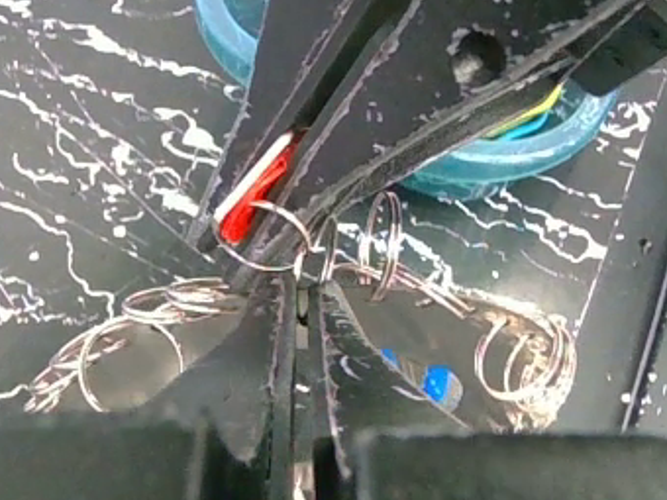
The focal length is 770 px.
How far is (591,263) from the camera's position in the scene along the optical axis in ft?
1.494

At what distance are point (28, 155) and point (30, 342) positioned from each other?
0.125 m

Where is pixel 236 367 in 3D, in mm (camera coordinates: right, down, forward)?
(-12, 14, 96)

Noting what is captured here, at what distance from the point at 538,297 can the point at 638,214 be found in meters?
0.099

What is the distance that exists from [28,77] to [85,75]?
37 mm

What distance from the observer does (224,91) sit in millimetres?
499

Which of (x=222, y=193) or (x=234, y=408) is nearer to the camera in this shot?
(x=234, y=408)

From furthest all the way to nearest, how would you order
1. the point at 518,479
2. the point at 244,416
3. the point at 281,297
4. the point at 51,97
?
the point at 51,97, the point at 281,297, the point at 244,416, the point at 518,479

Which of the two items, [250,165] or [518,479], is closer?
[518,479]

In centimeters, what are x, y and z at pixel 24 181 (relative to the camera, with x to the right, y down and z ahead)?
(-18.5, -4.1, 45.3)

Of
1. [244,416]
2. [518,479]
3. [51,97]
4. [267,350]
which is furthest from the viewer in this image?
[51,97]

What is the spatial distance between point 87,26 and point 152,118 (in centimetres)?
9.8

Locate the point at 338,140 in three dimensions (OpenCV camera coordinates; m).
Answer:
(0.001, -0.017, 0.120)

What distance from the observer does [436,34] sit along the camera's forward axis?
99mm

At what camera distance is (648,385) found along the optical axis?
420 mm

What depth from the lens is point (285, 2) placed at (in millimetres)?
112

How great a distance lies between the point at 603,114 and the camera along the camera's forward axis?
40.2cm

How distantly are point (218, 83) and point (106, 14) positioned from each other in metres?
0.103

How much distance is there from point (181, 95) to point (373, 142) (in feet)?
1.320

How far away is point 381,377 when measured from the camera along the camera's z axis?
93 mm

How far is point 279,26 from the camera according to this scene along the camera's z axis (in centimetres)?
11.5

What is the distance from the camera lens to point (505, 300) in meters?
0.439

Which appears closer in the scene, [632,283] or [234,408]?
[234,408]
